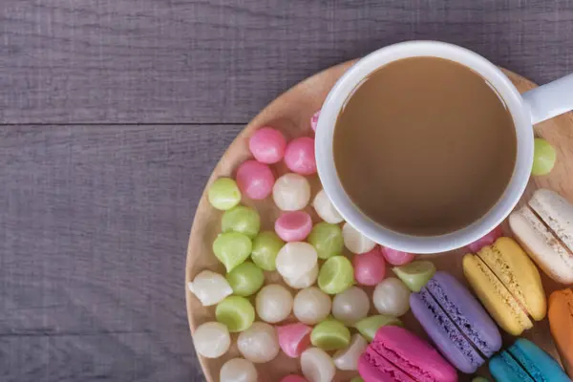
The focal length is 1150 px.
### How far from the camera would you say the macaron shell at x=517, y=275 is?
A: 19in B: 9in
A

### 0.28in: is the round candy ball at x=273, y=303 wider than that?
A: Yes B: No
A

